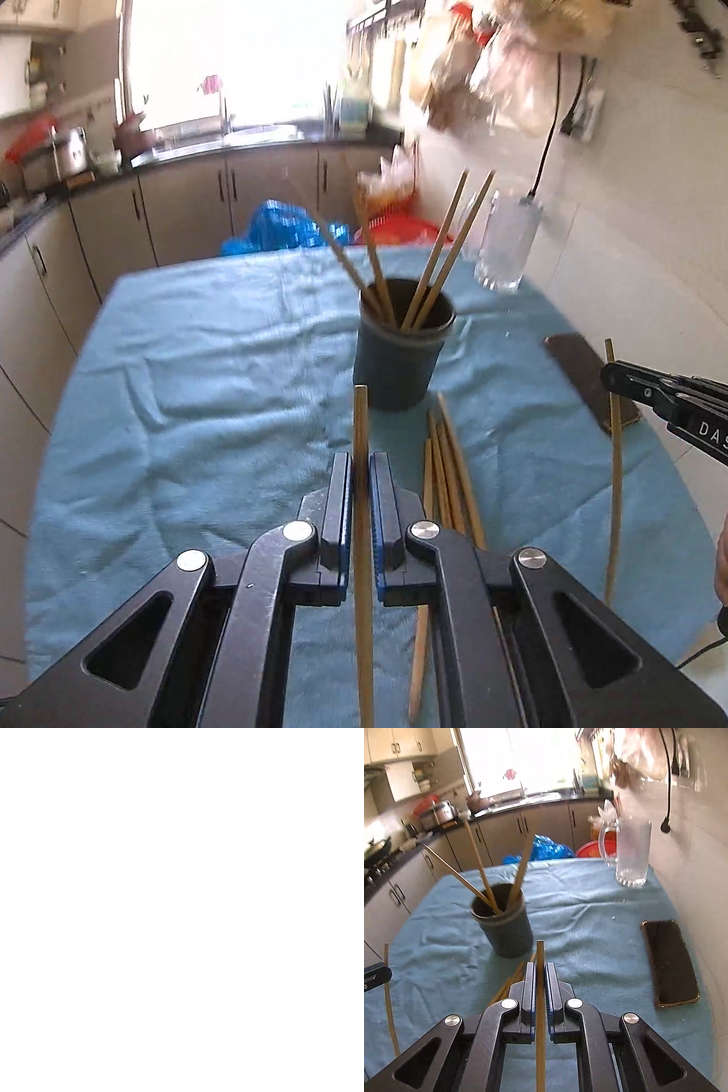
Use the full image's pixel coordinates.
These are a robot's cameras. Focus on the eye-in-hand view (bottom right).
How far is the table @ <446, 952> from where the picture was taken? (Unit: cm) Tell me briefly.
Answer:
About 32.5 centimeters.
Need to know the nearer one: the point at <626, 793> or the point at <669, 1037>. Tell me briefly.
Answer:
The point at <669, 1037>.
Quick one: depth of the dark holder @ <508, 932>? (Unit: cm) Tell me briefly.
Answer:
Roughly 25.6 centimeters.
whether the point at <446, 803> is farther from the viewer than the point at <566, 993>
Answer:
Yep
